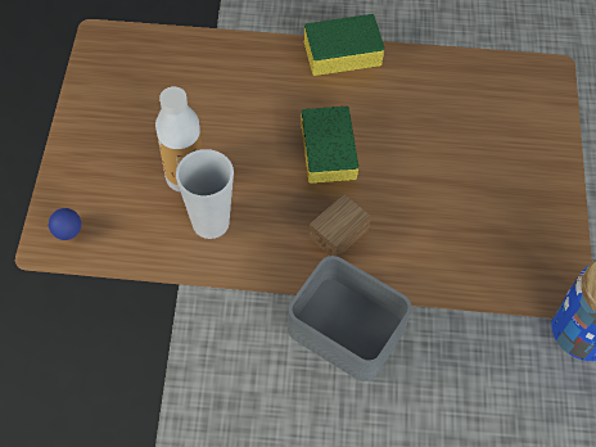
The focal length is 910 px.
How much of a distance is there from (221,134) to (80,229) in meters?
0.226

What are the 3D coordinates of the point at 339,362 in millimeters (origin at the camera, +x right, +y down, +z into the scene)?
(46, 155, 1015)

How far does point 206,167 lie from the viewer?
41.72 inches

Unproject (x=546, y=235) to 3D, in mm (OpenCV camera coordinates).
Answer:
(304, 15, 1121)

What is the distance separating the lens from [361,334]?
104.7 centimetres

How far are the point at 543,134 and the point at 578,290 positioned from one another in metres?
0.297

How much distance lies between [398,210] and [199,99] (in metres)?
0.307

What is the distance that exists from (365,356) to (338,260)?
113mm

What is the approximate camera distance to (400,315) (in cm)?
105.0

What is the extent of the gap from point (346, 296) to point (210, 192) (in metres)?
0.207

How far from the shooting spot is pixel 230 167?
102.5 centimetres

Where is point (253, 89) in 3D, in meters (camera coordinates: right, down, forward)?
(-0.060, -0.181, 1.222)

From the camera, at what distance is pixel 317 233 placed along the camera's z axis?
3.552ft

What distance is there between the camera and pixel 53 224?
1.073m

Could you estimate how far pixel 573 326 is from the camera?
3.266ft

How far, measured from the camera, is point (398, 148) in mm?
1179

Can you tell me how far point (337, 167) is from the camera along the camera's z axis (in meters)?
1.125
